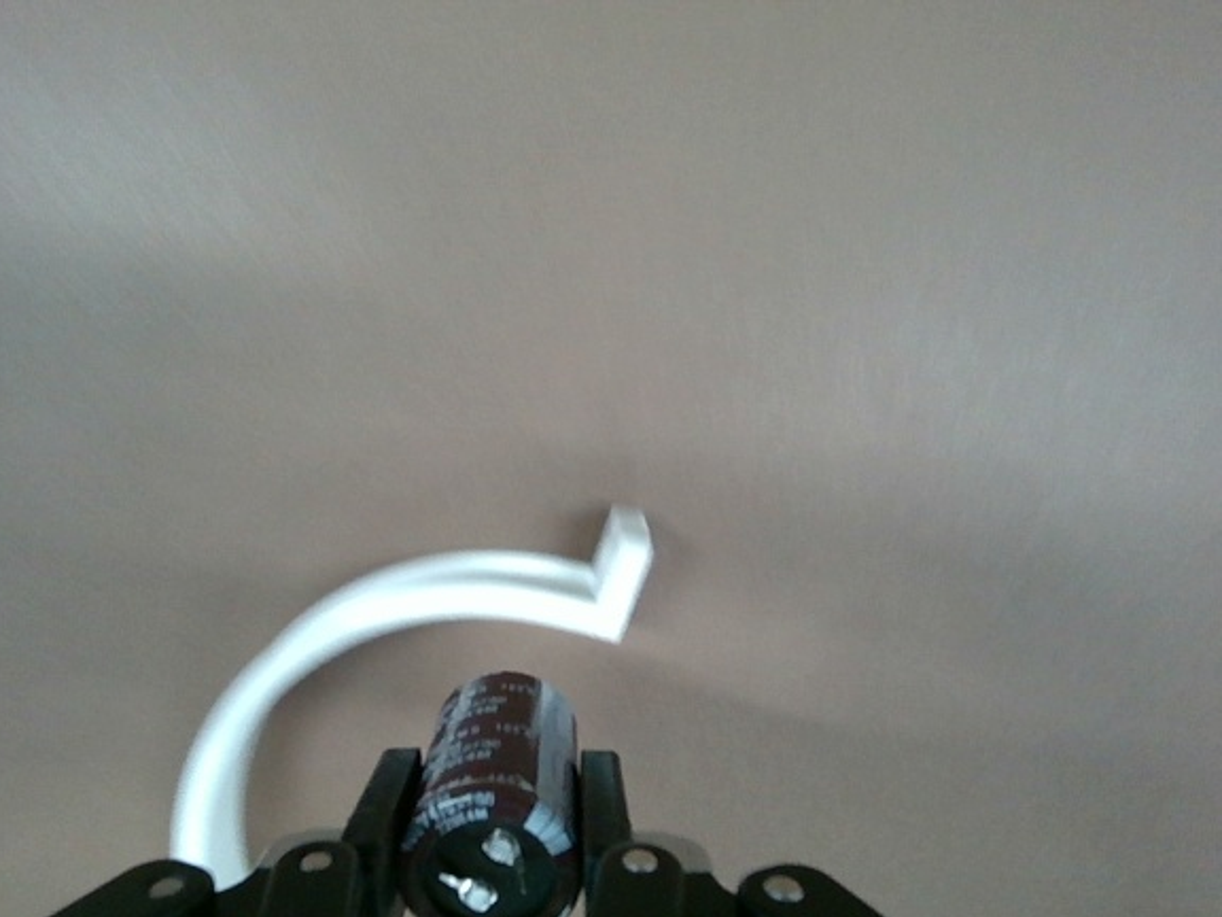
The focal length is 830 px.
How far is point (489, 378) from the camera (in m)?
0.205
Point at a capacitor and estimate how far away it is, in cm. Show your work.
Pixel: (489, 848)
Edges: (414, 810), (573, 810)
Apparent span = 573 - 414 = 159 px
True span ≈ 2.6 cm
Distance from the camera = focal length · true span / apparent span = 830 · 2.6 / 159 = 13.6 cm
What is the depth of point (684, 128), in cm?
19.3
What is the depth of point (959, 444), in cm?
20.6
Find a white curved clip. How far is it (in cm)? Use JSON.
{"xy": [535, 589], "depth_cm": 19.2}
